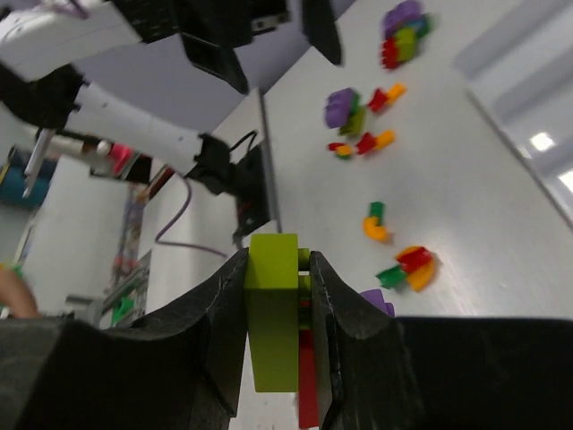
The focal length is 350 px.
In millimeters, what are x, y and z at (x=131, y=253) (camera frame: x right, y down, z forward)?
(-1113, 273, 2402)

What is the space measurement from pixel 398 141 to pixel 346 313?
450 mm

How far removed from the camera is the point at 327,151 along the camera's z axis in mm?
598

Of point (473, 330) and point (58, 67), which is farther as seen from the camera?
point (58, 67)

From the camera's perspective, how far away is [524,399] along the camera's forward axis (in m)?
0.029

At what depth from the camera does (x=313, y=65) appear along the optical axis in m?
0.720

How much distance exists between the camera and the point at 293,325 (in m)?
0.130

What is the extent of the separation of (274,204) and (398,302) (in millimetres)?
315

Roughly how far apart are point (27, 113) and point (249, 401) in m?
0.513

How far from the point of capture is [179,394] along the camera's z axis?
0.061 m

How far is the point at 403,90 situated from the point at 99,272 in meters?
2.422

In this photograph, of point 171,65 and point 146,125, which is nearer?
point 146,125

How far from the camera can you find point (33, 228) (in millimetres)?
2397

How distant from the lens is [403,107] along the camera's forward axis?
1.657 ft

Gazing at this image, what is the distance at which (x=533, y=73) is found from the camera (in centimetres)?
34.5

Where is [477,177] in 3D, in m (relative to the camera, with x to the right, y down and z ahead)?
(0.206, -0.040, 0.391)

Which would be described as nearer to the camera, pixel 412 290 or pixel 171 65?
pixel 412 290
